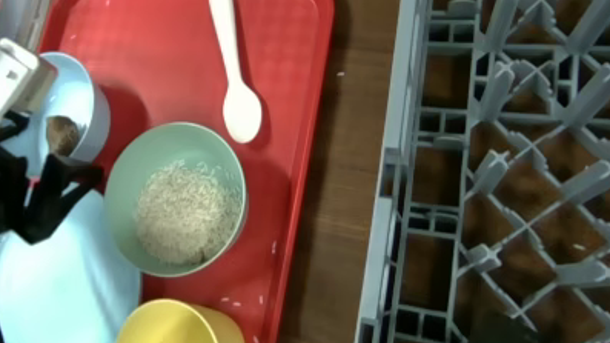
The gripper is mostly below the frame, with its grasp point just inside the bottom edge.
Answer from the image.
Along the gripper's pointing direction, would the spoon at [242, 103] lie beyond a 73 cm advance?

Nope

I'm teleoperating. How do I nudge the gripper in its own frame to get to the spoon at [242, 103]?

Right by 0.7 cm, down by 6.9 cm, forward by 32.9 cm

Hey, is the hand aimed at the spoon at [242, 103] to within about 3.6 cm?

Nope

